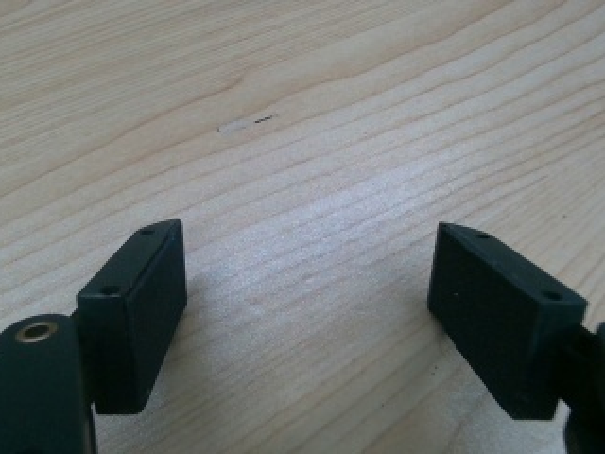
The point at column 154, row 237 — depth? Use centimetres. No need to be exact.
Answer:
8 cm
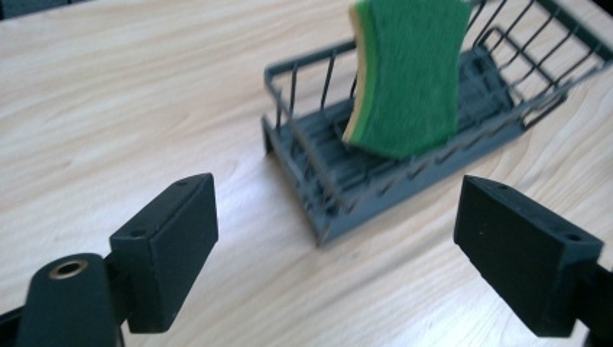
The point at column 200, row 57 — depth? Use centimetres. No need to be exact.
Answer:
31 cm
